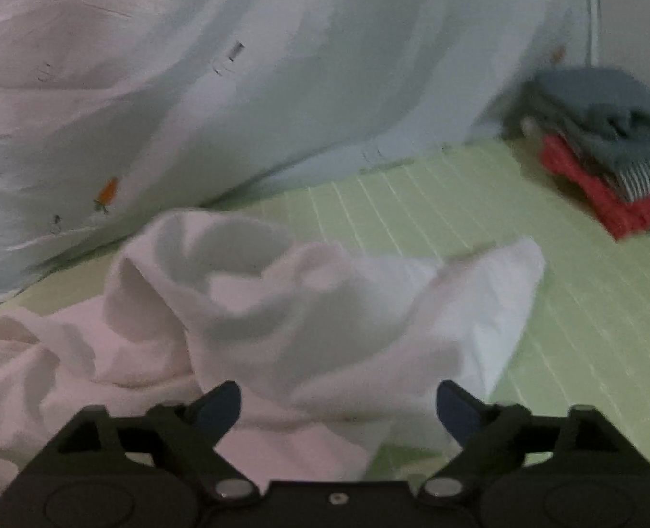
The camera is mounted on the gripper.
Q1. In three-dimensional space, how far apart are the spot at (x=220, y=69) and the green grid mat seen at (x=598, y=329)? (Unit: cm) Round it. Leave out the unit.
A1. 50

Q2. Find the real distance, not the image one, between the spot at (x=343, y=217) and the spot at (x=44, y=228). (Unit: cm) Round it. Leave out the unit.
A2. 55

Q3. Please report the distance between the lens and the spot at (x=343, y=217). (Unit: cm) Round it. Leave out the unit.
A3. 44

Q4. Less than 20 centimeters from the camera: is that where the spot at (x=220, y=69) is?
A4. no

